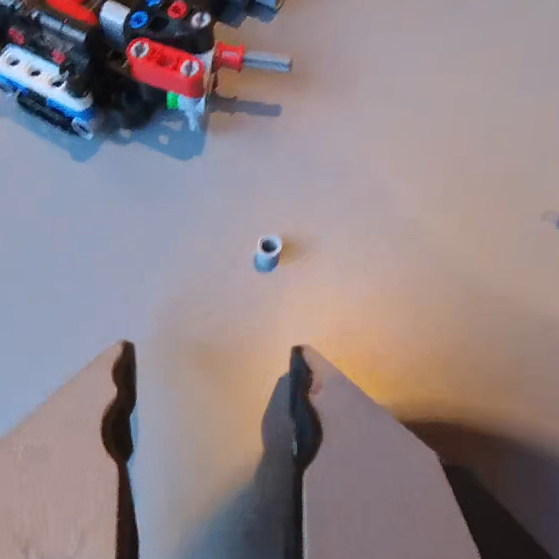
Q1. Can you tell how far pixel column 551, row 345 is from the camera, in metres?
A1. 0.175 m.

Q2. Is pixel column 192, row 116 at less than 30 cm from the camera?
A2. Yes.

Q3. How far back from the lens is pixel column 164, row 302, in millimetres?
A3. 173 mm.

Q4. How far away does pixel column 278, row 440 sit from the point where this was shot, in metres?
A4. 0.157 m.

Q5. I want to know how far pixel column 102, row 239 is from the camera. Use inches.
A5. 7.1 in.

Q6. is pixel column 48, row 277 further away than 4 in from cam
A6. Yes.

